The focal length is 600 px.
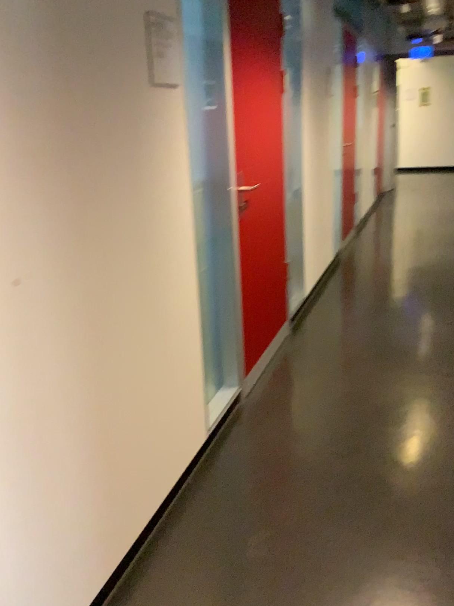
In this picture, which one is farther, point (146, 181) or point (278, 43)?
point (278, 43)

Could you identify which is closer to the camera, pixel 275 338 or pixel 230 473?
pixel 230 473

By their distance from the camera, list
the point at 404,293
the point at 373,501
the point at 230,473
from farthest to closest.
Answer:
1. the point at 404,293
2. the point at 230,473
3. the point at 373,501

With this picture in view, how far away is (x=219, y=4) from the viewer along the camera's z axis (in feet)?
7.90

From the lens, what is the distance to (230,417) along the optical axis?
112 inches

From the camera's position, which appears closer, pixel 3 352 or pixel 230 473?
pixel 3 352

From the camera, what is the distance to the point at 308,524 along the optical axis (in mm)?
2107

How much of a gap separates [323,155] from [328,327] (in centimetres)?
133

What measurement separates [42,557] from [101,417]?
38cm

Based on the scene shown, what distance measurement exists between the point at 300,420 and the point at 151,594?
1.17 meters

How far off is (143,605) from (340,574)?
0.60 meters

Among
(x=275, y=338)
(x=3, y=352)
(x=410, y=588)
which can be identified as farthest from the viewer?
(x=275, y=338)

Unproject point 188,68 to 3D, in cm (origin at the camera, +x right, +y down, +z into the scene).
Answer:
(-14, -84, 211)

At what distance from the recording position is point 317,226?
175 inches

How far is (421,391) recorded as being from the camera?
3.01 meters

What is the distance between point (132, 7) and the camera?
169cm

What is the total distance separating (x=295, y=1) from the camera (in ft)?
10.8

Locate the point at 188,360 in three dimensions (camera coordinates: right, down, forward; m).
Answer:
(-0.15, 0.22, 2.31)

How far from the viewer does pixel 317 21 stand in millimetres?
3998

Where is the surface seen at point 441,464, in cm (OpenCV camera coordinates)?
(85, 64, 240)

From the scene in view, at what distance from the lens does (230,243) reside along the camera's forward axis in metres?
2.81

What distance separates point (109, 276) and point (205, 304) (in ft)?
3.02

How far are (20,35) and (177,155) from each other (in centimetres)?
85
